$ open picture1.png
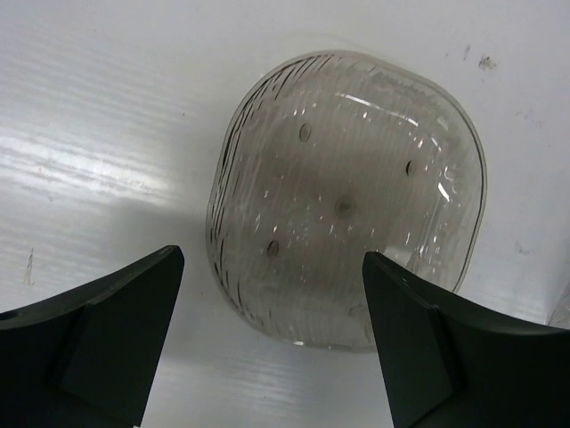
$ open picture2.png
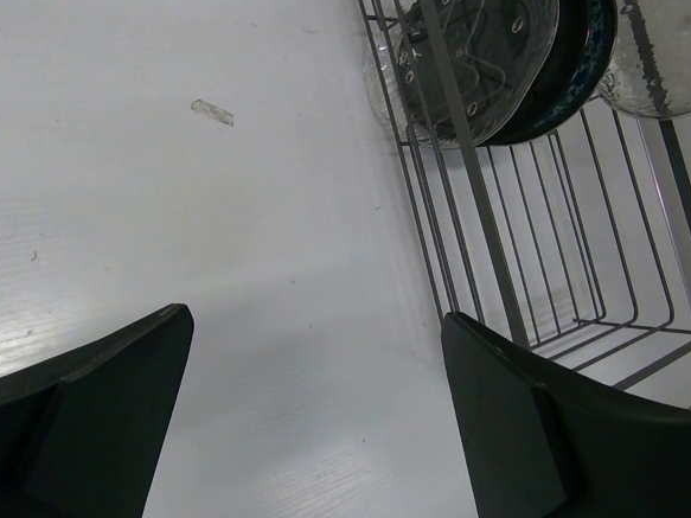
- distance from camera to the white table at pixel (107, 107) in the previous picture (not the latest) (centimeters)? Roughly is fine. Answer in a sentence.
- The range from the camera to the white table at pixel (107, 107) in the previous picture (not the latest) is 16 centimeters.
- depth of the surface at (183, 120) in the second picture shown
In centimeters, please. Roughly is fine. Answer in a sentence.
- The depth of the surface at (183, 120) in the second picture shown is 31 centimeters.
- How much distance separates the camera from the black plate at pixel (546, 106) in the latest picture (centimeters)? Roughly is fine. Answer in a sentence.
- The depth of the black plate at pixel (546, 106) in the latest picture is 33 centimeters.
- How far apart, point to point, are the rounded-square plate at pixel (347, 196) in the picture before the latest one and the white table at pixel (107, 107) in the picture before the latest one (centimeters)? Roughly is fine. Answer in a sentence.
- Going straight from the rounded-square plate at pixel (347, 196) in the picture before the latest one to the white table at pixel (107, 107) in the picture before the latest one covers 13 centimeters.
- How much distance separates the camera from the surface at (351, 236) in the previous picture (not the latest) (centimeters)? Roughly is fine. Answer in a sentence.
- The depth of the surface at (351, 236) in the previous picture (not the latest) is 19 centimeters.
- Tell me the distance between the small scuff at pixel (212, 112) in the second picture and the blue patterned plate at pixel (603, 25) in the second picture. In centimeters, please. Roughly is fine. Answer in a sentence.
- The vector from the small scuff at pixel (212, 112) in the second picture to the blue patterned plate at pixel (603, 25) in the second picture has a length of 28 centimeters.
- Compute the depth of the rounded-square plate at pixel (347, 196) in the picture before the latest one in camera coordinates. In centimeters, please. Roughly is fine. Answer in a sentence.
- Seen from the camera, the rounded-square plate at pixel (347, 196) in the picture before the latest one lies at a depth of 19 centimeters.
